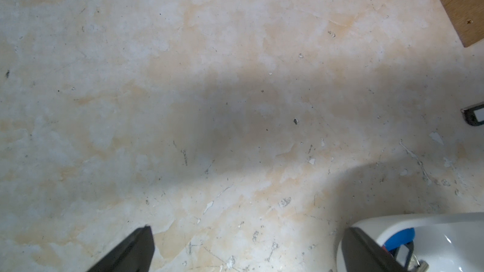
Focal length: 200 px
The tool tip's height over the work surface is 4.8 inches.
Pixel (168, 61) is 0.0 inches above the work surface.
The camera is 8.9 inches above the work surface.
